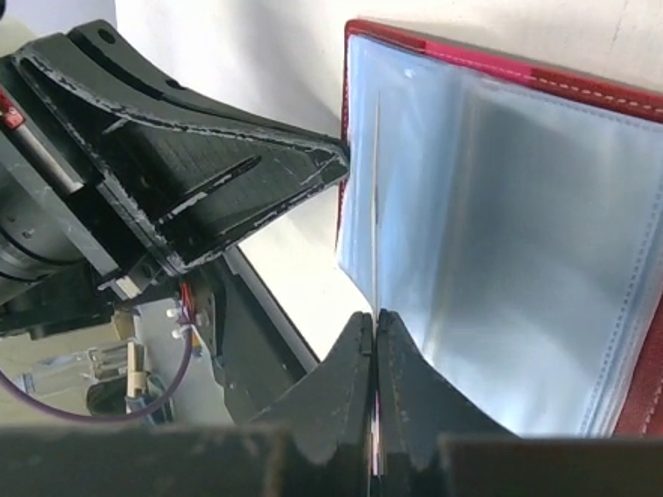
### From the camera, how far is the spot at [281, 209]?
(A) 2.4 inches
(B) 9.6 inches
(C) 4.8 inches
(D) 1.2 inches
B

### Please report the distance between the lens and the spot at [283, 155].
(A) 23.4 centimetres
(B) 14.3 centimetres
A

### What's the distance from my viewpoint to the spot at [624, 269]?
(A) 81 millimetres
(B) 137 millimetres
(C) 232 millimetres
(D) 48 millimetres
B

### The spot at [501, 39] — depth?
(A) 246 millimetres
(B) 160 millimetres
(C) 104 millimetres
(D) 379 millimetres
B

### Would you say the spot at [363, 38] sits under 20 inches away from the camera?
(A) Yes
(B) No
A

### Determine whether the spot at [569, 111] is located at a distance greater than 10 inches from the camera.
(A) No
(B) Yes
A

